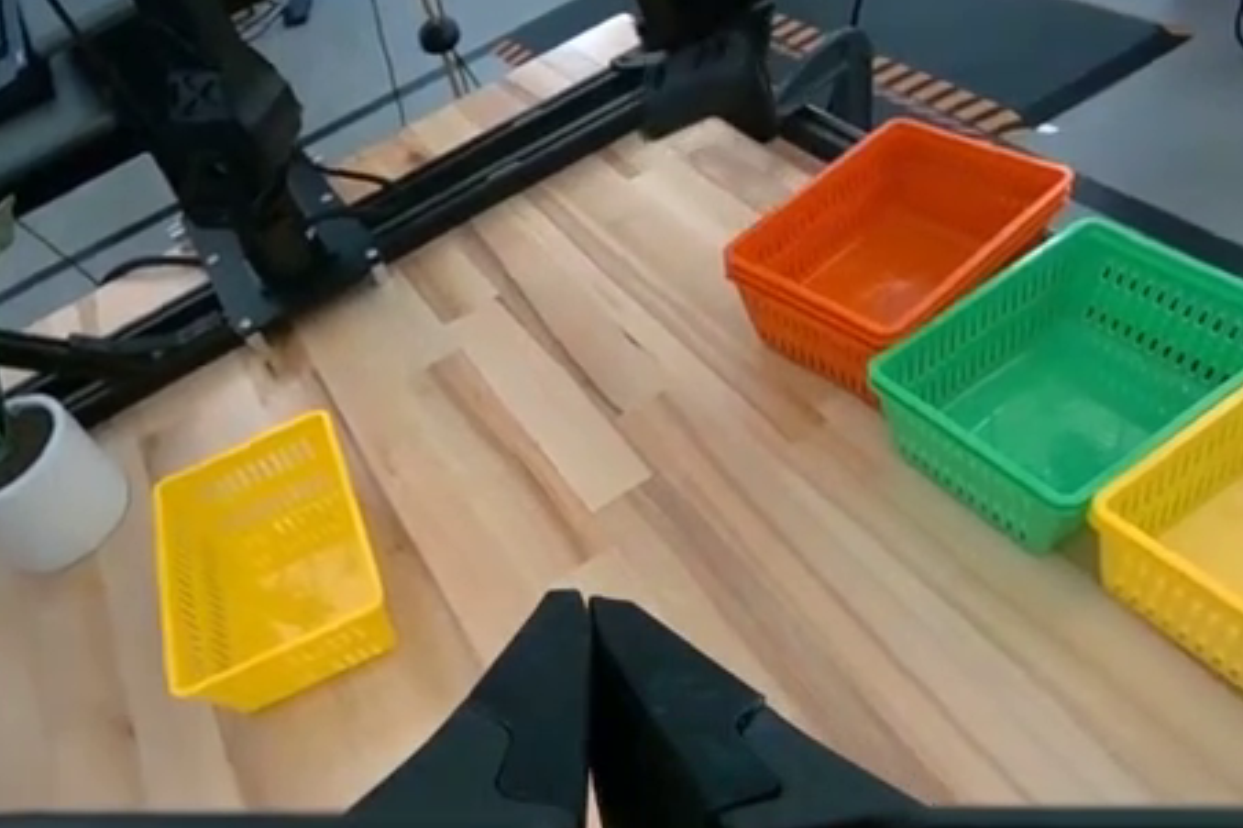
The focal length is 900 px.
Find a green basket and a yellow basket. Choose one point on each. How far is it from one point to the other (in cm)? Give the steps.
Green basket: at (1073, 364), depth ≈ 47.5 cm
Yellow basket: at (273, 598), depth ≈ 51.8 cm
Difference across the image ≈ 45.9 cm
Depth difference = 51.8 - 47.5 = 4.3 cm
Distance = √(difference across the image² + depth difference²) = √(45.9² + 4.3²) = 46.1 cm
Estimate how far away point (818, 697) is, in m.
0.403
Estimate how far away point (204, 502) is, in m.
0.535
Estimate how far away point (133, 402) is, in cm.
67.8
